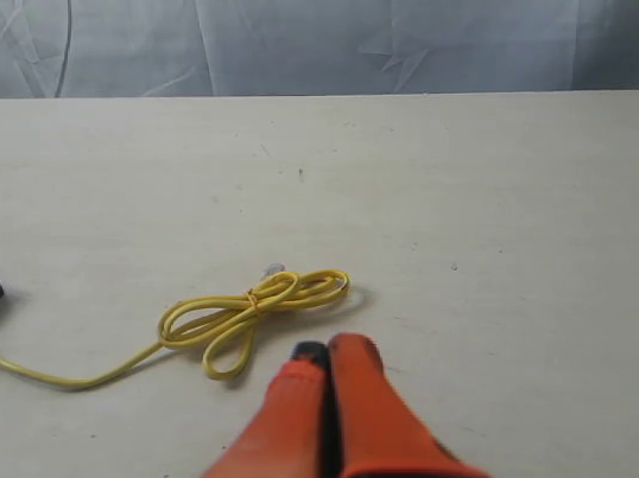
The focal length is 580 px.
<question>Could you estimate how far pixel (86,382) is from the camera? I need it in centimetres. No need to be exact.</question>
<answer>33 centimeters</answer>
<question>What is the distance between the camera and pixel (625,378)? I need it in centimetres. No need to be exact.</question>
<answer>32 centimeters</answer>
<question>How far away does pixel (444,53) sit from the point where this was shot? I need it in centimetres. No need to be exact.</question>
<answer>73 centimeters</answer>
<question>What is the Euclidean distance between pixel (627,373) and pixel (444,53)? I need it in centimetres. No need to be exact.</question>
<answer>51 centimeters</answer>
<question>Of pixel (135,87) and pixel (627,373), which one is farther from the camera?</question>
<answer>Pixel (135,87)</answer>
<question>Compute the depth of pixel (101,257) in camera coordinates. I need it in centimetres. No need to be exact.</question>
<answer>43 centimeters</answer>
<question>Depth of pixel (511,342) from the viewer? I need it in centimetres. No need to be exact.</question>
<answer>35 centimeters</answer>
